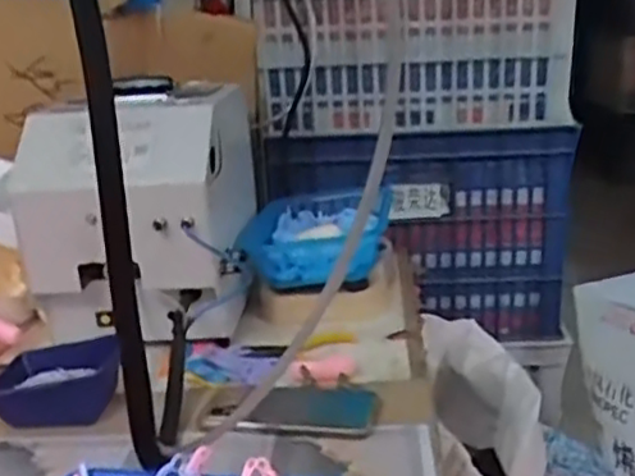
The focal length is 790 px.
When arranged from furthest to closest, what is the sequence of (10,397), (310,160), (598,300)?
(310,160), (598,300), (10,397)

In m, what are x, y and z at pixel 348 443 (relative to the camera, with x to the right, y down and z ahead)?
(0.027, 0.180, 0.689)

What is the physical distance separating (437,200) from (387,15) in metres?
0.325

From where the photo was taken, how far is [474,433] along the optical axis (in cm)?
136.8

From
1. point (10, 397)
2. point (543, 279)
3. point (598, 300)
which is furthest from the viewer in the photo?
point (543, 279)

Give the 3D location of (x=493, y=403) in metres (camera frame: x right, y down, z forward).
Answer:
(0.284, 0.267, 1.267)

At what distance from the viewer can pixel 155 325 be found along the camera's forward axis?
0.905m

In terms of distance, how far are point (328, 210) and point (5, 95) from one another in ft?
1.608

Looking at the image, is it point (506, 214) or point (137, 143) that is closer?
point (137, 143)

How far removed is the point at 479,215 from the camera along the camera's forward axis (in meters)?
1.367

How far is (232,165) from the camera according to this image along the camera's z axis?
38.16 inches

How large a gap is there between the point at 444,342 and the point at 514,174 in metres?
0.312

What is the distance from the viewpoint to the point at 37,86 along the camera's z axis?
109.8 cm

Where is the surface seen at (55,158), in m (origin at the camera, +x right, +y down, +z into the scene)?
(-0.273, -0.083, 0.824)

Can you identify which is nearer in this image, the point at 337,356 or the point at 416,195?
the point at 337,356

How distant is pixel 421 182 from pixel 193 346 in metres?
0.614

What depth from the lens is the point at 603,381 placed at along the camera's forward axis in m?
1.126

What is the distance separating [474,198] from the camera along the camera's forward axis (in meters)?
1.409

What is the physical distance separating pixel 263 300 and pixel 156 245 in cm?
22.9

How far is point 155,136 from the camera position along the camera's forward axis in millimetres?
843

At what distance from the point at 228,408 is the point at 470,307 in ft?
2.607

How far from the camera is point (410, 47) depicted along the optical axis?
1.281 metres
